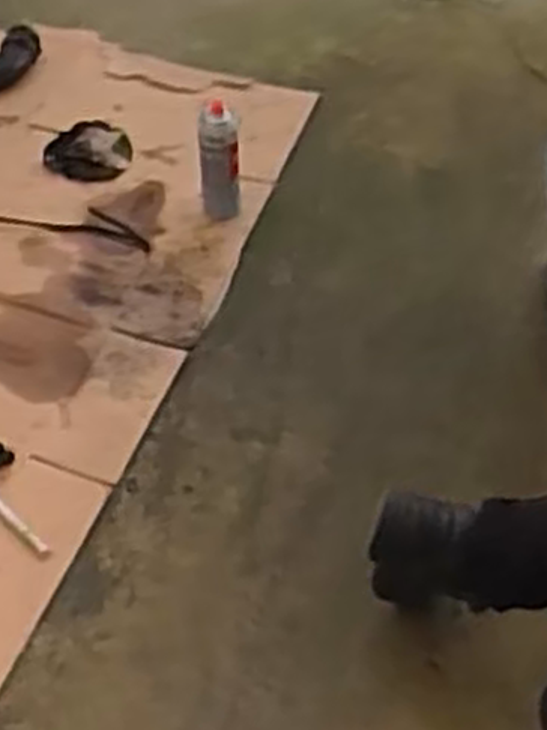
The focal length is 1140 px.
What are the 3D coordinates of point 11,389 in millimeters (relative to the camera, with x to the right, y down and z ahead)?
(-398, 37, 1705)

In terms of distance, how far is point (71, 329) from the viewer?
1775 millimetres

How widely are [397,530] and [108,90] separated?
3.847ft

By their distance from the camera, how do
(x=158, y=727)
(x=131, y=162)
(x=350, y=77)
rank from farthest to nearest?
(x=350, y=77)
(x=131, y=162)
(x=158, y=727)

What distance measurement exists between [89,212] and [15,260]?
0.167 metres

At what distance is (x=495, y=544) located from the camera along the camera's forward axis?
1.356 metres

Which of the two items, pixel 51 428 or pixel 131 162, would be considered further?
pixel 131 162

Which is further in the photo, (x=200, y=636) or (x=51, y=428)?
(x=51, y=428)

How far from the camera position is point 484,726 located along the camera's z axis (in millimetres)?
1443

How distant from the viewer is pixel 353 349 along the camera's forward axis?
6.013ft

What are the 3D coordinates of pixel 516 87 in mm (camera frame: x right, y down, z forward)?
(461, -531, 2216)

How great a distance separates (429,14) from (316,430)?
1106 millimetres

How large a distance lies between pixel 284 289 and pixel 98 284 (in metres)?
0.311

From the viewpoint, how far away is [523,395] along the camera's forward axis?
1.732 m

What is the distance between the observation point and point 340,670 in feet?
4.796

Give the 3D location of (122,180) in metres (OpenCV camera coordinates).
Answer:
(-0.270, -0.329, 2.017)

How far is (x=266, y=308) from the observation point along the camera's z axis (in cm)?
187.4

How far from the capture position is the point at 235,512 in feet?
5.238

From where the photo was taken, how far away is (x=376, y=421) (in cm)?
172.7

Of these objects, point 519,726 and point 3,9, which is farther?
point 3,9

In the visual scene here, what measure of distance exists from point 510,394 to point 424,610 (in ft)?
1.284

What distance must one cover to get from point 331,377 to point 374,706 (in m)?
0.535

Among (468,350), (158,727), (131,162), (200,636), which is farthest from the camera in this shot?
(131,162)
